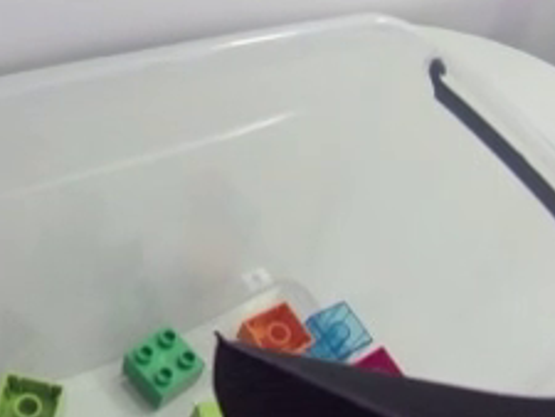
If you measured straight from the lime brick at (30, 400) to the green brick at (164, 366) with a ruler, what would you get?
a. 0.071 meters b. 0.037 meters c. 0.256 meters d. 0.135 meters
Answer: a.
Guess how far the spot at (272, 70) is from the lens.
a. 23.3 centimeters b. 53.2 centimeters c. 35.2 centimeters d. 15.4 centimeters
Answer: a.
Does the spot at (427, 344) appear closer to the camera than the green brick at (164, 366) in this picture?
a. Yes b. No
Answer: b.
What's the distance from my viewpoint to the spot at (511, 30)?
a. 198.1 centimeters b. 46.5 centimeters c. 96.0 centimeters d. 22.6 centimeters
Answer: c.
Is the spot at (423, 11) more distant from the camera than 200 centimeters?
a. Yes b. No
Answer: b.
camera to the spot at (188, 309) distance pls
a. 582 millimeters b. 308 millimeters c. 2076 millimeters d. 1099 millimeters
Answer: b.
